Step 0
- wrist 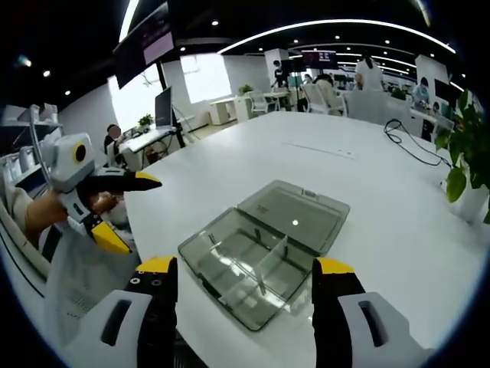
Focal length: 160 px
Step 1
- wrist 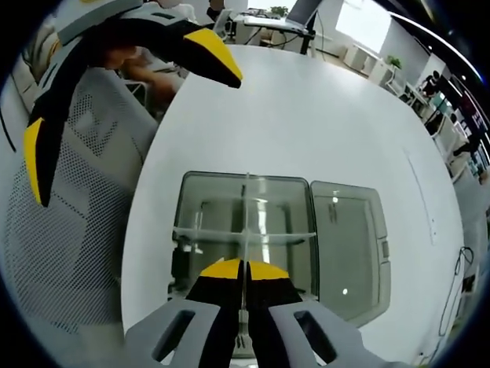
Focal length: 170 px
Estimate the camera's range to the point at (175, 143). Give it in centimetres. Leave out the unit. 22.1
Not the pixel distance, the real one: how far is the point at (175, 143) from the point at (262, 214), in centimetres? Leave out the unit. 15.7
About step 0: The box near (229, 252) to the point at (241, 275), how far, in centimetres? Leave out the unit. 4.8
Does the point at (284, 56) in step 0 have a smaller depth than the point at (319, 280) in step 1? no
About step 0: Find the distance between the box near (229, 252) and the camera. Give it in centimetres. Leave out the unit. 24.8
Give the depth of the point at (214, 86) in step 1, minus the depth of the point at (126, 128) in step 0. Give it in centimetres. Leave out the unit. -315.3
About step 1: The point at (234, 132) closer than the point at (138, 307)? no
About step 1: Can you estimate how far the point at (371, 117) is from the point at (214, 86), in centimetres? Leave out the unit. 40.4
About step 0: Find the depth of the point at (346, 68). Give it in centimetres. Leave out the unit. 389.8
